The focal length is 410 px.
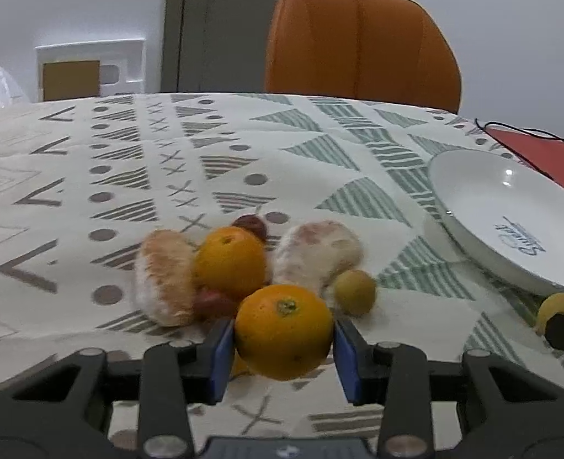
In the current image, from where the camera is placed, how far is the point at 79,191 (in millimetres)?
289

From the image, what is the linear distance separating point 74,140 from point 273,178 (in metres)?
0.20

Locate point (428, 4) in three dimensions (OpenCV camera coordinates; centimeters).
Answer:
(53.6, -82.5, 127.6)

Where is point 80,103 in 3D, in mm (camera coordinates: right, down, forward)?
(-240, -151, 432)

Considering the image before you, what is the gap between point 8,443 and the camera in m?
0.05

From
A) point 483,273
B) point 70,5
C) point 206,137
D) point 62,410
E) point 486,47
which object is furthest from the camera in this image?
point 70,5

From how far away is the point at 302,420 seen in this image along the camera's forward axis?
18.0 cm

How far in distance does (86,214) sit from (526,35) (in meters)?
1.17

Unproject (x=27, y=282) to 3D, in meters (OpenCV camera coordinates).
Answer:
(-0.153, 0.032, 0.211)

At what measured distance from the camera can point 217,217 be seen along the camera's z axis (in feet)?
0.94

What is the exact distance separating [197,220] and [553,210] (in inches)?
13.70

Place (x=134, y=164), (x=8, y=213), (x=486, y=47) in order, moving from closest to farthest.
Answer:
1. (x=8, y=213)
2. (x=134, y=164)
3. (x=486, y=47)

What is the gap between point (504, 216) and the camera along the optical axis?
0.36m

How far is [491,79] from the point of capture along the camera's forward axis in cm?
107.0

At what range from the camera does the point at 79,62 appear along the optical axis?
137.1 cm

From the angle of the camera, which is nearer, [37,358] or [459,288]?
[37,358]

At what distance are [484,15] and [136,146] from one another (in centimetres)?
117.8

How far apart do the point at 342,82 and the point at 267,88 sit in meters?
0.20

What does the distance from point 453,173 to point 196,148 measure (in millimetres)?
240

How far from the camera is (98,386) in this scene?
0.08 meters

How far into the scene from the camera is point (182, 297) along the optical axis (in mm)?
215

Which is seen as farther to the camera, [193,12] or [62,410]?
[193,12]
